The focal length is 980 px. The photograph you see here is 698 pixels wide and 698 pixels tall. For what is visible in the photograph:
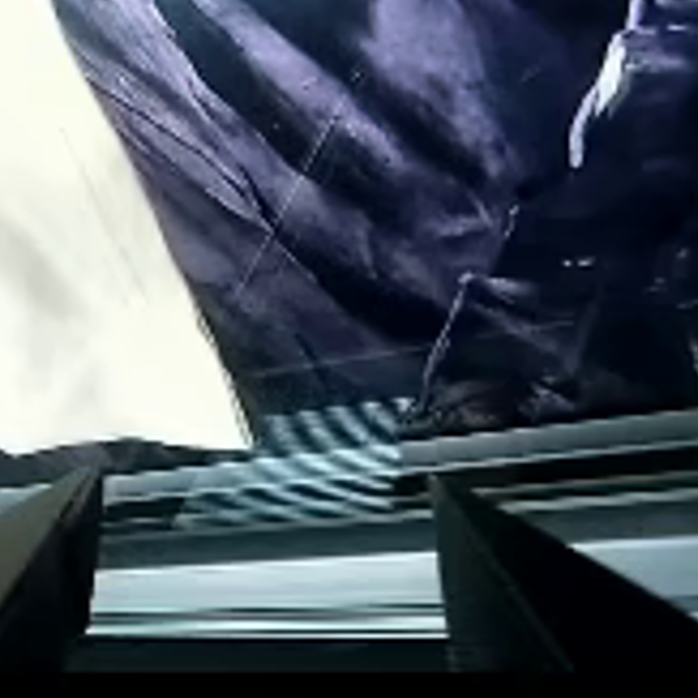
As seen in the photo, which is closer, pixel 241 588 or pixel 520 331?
pixel 520 331

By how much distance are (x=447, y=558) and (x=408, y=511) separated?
0.513 feet

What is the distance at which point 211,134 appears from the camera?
0.791 feet

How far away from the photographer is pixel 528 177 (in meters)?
0.230

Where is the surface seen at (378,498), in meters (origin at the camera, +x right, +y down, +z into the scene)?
(0.009, 0.047, 0.311)

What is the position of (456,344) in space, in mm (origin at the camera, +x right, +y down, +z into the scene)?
(28, -1, 266)

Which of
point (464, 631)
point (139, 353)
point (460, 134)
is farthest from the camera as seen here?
point (139, 353)

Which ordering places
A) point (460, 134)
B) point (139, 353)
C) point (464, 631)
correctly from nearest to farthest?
point (464, 631) < point (460, 134) < point (139, 353)

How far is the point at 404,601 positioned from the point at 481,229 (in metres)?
0.148

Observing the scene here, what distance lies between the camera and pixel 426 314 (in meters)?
0.262

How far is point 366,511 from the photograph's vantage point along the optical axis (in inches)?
12.46

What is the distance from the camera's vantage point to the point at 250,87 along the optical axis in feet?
0.756

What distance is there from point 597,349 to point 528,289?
0.96 inches

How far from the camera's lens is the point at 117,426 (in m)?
0.320

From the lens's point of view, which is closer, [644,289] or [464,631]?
[464,631]

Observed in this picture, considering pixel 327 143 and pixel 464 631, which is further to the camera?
pixel 327 143

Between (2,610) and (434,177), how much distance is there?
153mm

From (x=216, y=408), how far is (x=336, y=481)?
45mm

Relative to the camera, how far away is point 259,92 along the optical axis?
0.231 metres

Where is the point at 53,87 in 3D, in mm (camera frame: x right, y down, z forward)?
(-74, -66, 242)

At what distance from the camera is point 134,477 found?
33.5 cm

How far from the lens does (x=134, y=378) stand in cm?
30.4

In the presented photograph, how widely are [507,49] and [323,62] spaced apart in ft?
0.132
